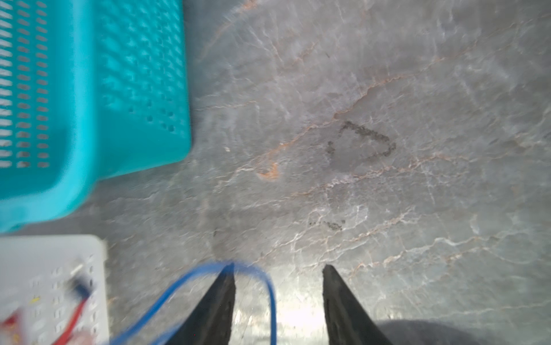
The teal basket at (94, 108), relative to the gripper: left side or right side?
=> left
Tell me whether the jaws would still fall short of the teal basket once pushed 0.011 metres along their axis. True or false?
=> true
